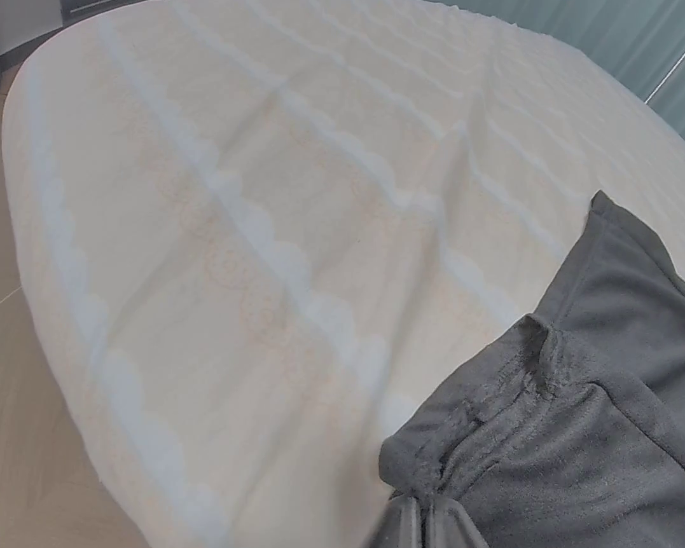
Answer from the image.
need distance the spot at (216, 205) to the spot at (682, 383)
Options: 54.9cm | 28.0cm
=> 28.0cm
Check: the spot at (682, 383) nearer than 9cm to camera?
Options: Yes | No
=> No
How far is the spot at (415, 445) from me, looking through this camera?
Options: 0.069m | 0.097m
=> 0.097m
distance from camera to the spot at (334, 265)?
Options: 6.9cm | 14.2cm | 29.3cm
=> 14.2cm
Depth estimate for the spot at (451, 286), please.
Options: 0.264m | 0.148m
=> 0.148m
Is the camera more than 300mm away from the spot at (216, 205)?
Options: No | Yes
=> No
